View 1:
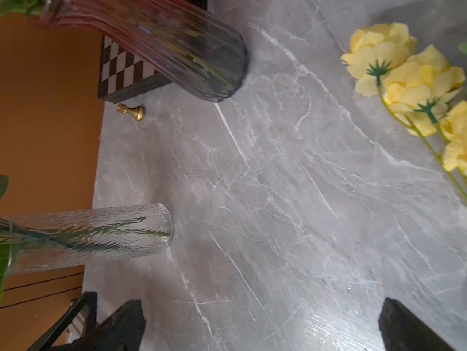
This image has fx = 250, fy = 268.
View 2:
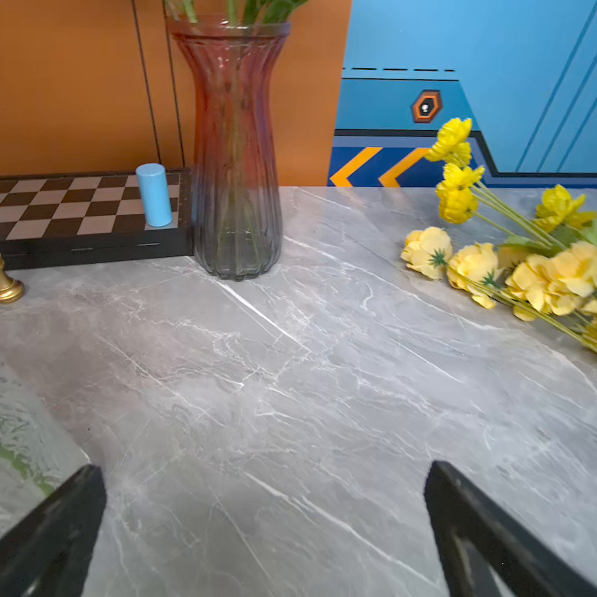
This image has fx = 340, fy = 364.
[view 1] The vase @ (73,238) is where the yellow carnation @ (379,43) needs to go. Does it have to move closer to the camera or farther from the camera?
Farther
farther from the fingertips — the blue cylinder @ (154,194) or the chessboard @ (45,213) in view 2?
The chessboard
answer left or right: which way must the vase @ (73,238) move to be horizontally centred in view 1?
Right
